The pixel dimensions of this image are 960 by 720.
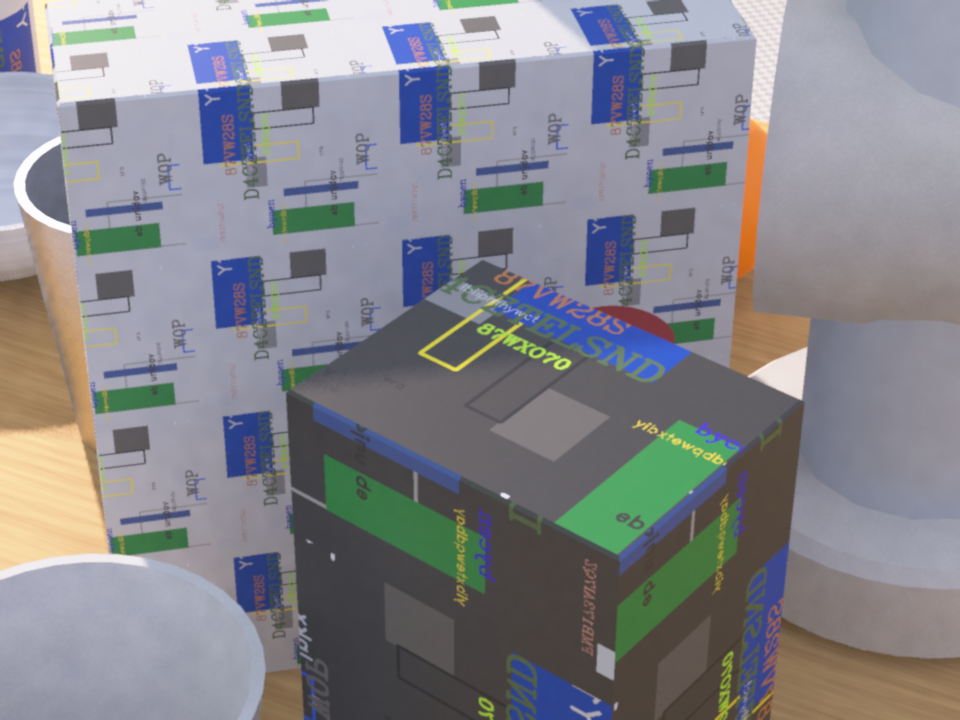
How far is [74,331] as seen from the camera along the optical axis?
72.2 centimetres

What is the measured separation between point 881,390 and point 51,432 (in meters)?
0.28

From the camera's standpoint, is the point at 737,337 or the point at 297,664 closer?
the point at 297,664

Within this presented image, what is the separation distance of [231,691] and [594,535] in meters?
0.13

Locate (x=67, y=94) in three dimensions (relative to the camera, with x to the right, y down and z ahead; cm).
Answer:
(-10.1, -6.5, 55.6)

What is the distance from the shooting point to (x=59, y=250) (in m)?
0.70

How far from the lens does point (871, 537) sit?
2.203ft

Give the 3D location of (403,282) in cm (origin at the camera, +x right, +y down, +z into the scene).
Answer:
(-2.0, -2.1, 60.3)

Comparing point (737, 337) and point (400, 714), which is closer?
point (400, 714)

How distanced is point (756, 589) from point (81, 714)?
181 millimetres

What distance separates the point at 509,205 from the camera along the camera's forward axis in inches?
23.48

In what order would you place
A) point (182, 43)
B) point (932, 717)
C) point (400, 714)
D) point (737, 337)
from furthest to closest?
point (737, 337), point (932, 717), point (182, 43), point (400, 714)

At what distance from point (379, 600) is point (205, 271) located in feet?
0.37

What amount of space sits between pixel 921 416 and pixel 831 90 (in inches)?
4.17

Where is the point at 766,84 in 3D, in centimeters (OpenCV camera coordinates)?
(32.9, -31.7, 261.7)

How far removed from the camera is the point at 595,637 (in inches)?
18.86

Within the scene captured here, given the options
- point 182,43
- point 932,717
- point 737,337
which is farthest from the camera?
point 737,337

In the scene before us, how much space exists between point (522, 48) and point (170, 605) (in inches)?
6.52

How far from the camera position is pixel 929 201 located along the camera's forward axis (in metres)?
0.61

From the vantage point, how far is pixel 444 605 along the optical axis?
1.667 ft

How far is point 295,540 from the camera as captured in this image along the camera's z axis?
1.752 ft

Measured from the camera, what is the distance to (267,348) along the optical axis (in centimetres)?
60.6
